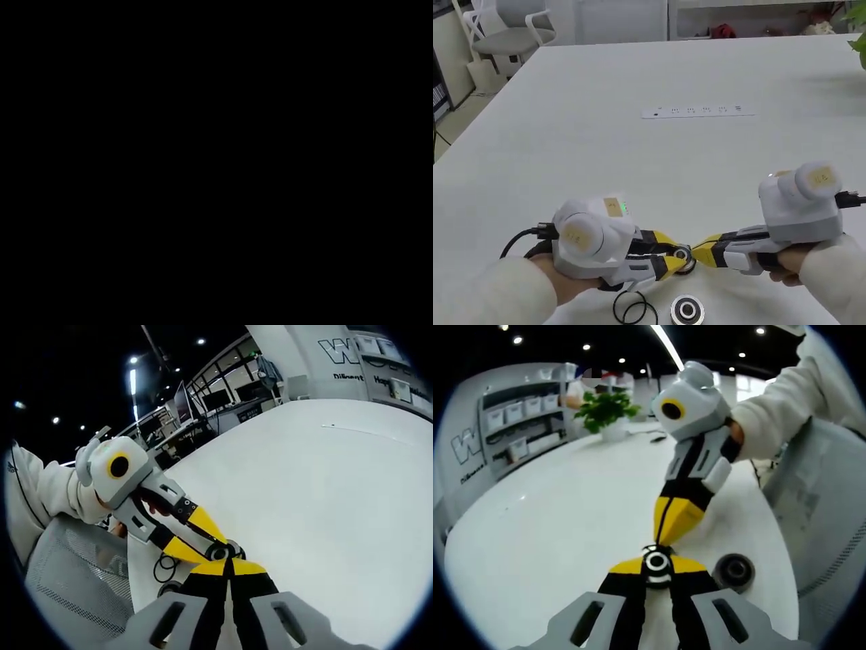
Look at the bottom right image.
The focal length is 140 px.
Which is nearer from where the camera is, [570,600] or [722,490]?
[570,600]

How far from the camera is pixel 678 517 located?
119mm

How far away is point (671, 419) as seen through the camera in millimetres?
149

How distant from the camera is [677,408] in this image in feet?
0.434

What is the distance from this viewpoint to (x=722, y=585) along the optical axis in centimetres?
8.9

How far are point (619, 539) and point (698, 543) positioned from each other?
0.316 ft

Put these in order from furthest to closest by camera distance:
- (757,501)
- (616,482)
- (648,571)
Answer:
(616,482) > (757,501) > (648,571)

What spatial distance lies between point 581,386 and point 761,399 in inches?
61.34

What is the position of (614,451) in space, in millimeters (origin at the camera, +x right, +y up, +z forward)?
(-139, 143, 552)

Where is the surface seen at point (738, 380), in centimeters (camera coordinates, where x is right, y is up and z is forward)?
(297.8, 365.3, 320.3)

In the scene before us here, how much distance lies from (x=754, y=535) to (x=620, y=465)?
357 mm

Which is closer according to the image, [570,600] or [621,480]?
[570,600]

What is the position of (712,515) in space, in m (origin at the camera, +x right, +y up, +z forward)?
(0.090, -0.040, 0.190)

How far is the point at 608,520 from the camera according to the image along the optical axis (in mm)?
204

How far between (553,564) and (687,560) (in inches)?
6.28

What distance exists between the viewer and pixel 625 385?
3452 mm

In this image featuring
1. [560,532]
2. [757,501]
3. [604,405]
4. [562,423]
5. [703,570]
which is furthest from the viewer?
[562,423]

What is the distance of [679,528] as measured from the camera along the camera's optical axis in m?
0.122

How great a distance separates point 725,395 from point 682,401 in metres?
5.268

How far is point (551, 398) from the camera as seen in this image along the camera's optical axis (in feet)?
4.940

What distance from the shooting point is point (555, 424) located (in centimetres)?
218.5

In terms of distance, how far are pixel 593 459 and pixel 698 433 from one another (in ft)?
1.427

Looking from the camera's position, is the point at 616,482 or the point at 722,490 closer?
the point at 722,490
